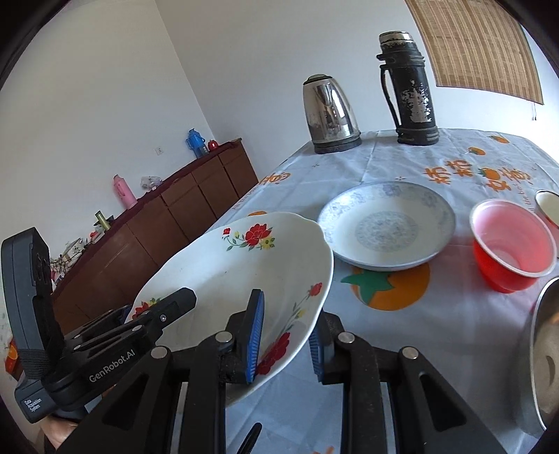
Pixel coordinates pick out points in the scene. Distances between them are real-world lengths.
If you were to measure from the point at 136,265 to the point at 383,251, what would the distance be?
189.0 centimetres

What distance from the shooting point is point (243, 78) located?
1.77 meters

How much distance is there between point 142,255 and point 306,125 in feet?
6.33

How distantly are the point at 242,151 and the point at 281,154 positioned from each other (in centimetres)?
50.1

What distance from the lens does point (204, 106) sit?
223.1 centimetres

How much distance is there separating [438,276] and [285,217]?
16.9cm

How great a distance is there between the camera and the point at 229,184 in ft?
7.58

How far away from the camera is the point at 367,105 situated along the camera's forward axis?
145.4 centimetres

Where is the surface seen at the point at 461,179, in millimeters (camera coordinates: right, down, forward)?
(330, -113, 281)

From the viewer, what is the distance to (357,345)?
7.1 cm

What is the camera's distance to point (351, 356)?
66 millimetres

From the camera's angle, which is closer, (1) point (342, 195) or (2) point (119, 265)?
(1) point (342, 195)

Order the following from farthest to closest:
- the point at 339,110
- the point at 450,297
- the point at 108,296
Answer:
the point at 108,296 → the point at 339,110 → the point at 450,297

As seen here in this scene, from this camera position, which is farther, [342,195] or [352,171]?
[352,171]

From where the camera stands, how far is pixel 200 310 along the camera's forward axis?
160 mm

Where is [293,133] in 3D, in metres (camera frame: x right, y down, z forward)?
(0.118, -1.095, 2.014)

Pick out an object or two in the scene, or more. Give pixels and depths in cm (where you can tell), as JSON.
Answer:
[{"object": "red bowl", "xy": [514, 244]}, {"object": "white enamel cup", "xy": [549, 206]}, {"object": "blue-patterned plate", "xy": [384, 227], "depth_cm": 26.0}, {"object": "steel bowl", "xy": [545, 349]}]

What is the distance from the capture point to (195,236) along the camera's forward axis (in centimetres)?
201.6
